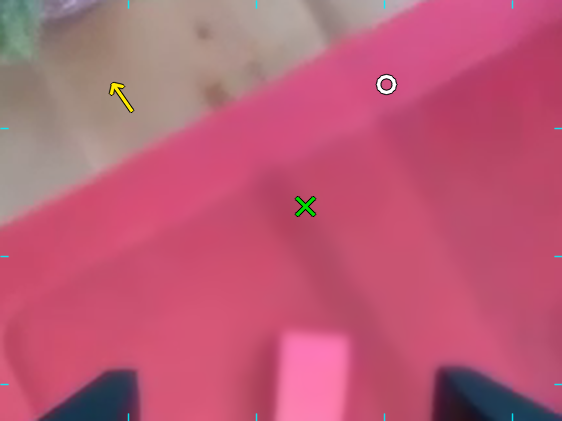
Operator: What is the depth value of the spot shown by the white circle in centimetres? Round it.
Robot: Its depth is about 28 cm.
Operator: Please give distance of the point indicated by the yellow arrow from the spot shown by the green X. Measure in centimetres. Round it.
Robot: Looks like 8 cm.
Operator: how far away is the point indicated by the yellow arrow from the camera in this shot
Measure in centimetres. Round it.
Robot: Depth: 29 cm.
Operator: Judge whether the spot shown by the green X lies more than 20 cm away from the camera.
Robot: yes
